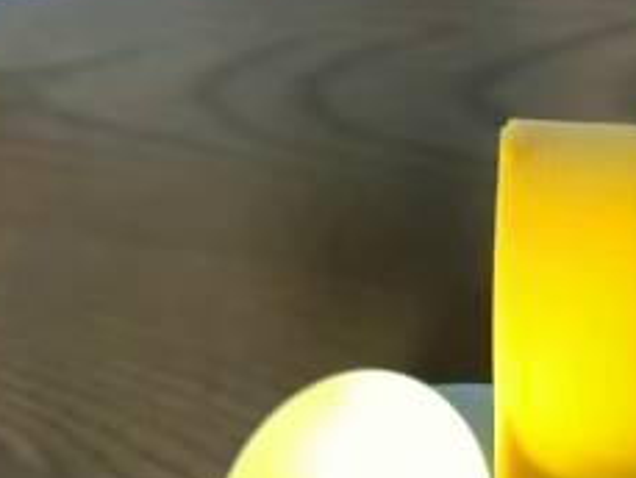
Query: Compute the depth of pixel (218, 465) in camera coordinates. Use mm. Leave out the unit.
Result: 463
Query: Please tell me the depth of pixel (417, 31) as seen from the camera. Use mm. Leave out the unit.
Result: 511
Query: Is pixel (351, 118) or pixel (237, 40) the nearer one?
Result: pixel (351, 118)
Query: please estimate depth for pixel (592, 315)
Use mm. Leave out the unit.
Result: 95
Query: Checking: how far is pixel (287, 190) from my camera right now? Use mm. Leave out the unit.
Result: 520
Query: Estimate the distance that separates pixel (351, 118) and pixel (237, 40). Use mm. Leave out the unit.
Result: 129
